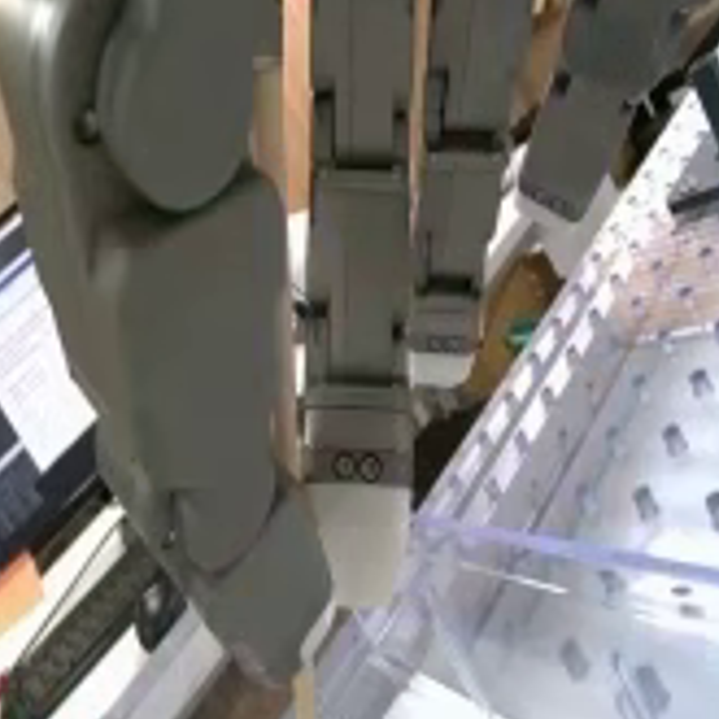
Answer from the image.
Query: Is the spot at 629,498 more distant from the camera than 20 inches? Write 1 for yes and 0 for no.
Result: 0
Query: checking depth order, the spot at 699,520 or the spot at 629,250 nearer the camera?
Result: spot at 699,520
Query: Given 20 inches, is the spot at 603,520 nearer the camera than that? Write 1 for yes and 0 for no.
Result: 1
